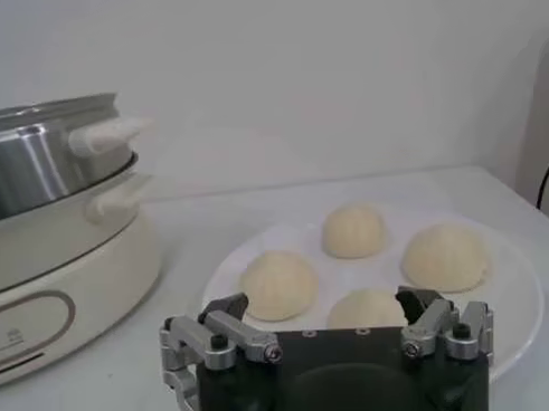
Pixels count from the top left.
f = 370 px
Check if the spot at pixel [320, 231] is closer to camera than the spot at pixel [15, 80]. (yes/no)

Yes.

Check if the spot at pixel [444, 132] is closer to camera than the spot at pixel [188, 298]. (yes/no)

No.

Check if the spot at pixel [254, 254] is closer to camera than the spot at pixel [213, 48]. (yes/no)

Yes.

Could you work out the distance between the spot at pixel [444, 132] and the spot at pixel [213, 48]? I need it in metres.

0.425 m.

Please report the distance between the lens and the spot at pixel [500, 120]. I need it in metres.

0.607 m.

